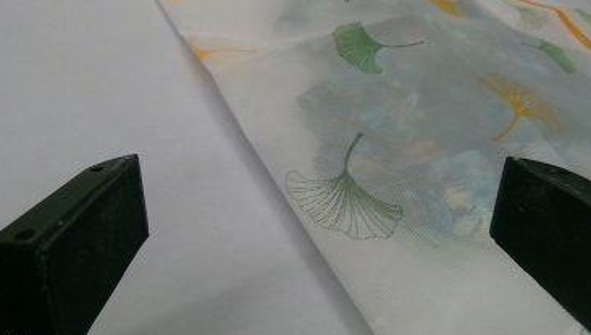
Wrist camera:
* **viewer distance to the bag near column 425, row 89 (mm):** 222
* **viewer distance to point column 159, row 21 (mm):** 239
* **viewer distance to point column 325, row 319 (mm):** 144
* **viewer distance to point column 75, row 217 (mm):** 67
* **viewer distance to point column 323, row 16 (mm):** 260
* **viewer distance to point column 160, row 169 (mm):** 169
